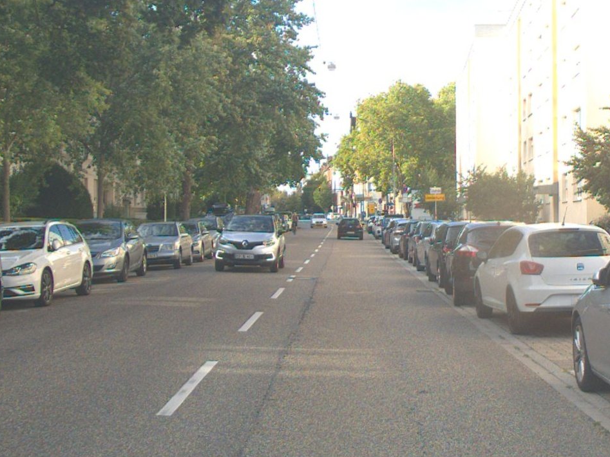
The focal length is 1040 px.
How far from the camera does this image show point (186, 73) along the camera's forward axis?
142 feet

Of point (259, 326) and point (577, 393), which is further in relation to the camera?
point (259, 326)

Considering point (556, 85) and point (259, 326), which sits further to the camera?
point (556, 85)

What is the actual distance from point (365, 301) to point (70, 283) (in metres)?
5.44

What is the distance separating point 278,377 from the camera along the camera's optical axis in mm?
9978

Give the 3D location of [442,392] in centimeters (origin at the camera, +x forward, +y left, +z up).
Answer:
(924, -123, -140)

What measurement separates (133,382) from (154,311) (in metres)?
7.03

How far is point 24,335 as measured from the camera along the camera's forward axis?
13.4 metres

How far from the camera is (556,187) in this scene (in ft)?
175

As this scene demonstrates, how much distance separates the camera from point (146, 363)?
11.1 m

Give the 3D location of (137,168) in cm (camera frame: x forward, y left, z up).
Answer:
(4965, 781, 269)

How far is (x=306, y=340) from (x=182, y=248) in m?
19.7

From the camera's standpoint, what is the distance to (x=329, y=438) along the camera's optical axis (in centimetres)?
725

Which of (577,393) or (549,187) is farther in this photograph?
(549,187)

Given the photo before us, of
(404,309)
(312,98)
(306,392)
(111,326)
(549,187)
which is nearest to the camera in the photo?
(306,392)

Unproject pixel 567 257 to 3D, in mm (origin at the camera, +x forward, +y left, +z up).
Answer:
(13517, -3461, -369)

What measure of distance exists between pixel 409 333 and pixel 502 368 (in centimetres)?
345

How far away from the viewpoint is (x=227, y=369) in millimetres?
10542

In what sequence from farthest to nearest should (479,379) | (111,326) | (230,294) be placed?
(230,294) → (111,326) → (479,379)

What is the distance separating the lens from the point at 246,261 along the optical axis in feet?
95.7

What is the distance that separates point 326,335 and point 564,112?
1586 inches

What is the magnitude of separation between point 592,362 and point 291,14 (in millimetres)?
58622

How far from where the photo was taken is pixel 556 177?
5534cm
